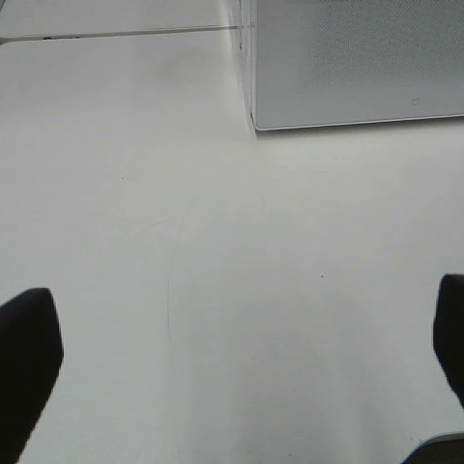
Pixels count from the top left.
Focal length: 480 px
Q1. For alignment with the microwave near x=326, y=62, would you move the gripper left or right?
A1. Right, that's it.

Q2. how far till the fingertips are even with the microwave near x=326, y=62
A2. It's 385 millimetres.

